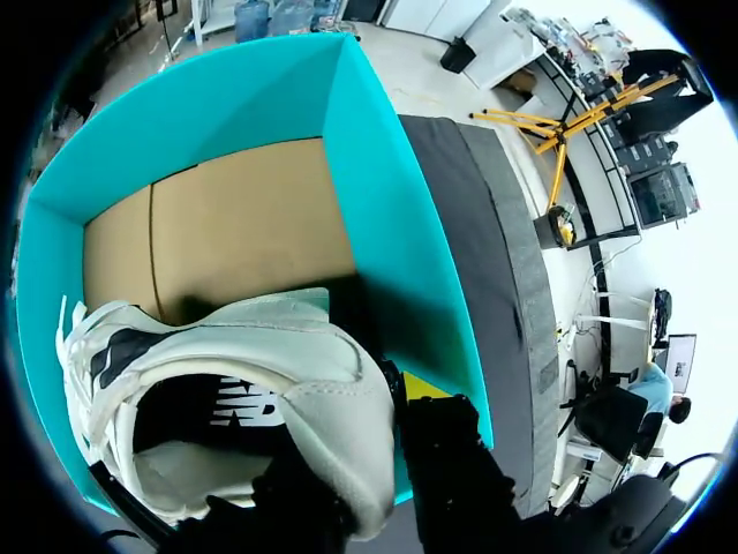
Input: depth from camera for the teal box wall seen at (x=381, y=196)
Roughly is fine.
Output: 14 centimetres or so.
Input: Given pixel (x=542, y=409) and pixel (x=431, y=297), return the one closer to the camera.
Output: The nearer one is pixel (x=431, y=297).
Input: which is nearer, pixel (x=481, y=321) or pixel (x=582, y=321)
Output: Going with pixel (x=481, y=321).
